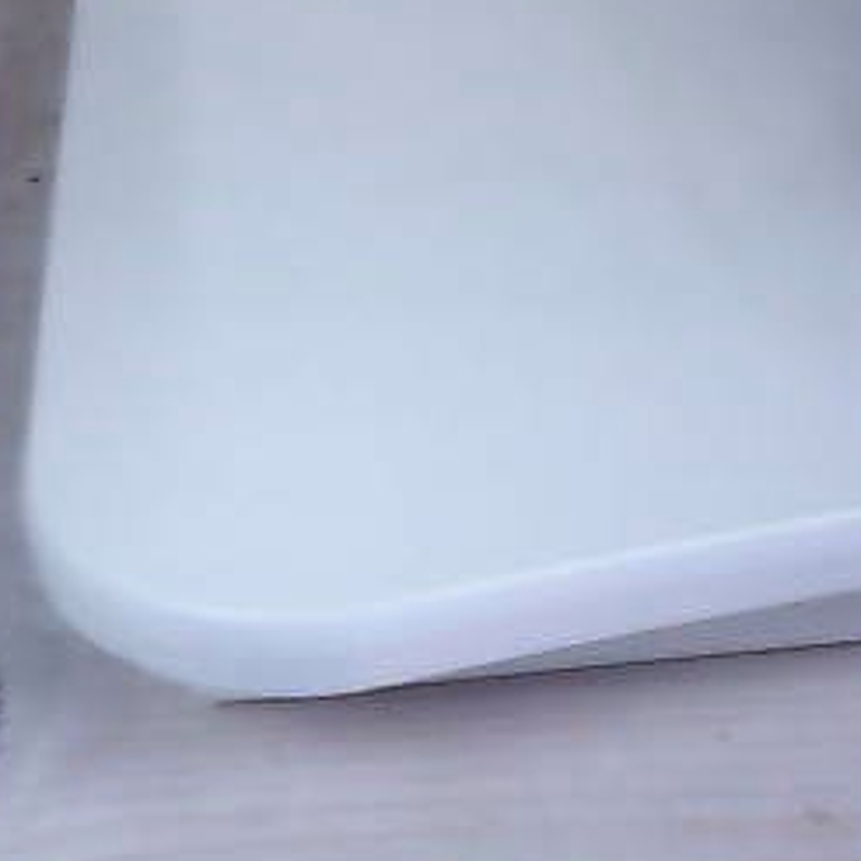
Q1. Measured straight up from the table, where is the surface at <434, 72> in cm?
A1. Roughly 5.7 centimeters.

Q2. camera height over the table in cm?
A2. Roughly 21.9 centimeters.

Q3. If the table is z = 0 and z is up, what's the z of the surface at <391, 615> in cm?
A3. Roughly 5.5 centimeters.

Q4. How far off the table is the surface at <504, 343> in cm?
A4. Roughly 5.7 centimeters.

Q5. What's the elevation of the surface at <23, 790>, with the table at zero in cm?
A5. Roughly 0.0 centimeters.

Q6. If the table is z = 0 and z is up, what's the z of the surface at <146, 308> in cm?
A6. Roughly 5.8 centimeters.

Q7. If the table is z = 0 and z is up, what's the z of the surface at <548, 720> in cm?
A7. Roughly 0.0 centimeters.

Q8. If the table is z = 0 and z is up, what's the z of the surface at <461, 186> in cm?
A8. Roughly 5.8 centimeters.

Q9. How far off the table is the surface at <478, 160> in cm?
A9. Roughly 5.7 centimeters.

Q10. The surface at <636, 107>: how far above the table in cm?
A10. Roughly 5.7 centimeters.

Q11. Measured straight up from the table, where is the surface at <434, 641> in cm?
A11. Roughly 5.0 centimeters.

